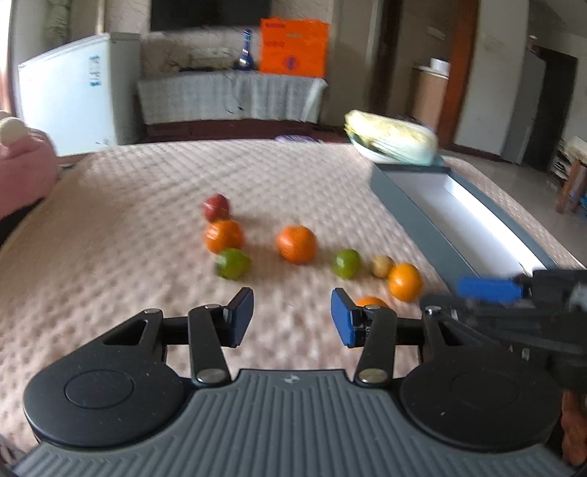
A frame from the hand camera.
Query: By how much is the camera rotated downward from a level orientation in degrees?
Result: 38°
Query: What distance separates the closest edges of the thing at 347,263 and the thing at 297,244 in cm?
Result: 2 cm
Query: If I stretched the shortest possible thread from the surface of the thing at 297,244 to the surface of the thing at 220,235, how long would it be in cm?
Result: 3 cm
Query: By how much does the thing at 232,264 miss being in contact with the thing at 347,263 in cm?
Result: 8 cm
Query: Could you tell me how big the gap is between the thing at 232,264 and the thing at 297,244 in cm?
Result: 3 cm
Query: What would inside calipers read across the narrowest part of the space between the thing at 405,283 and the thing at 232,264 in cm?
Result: 13 cm
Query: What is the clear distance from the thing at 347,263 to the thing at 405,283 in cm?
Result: 3 cm
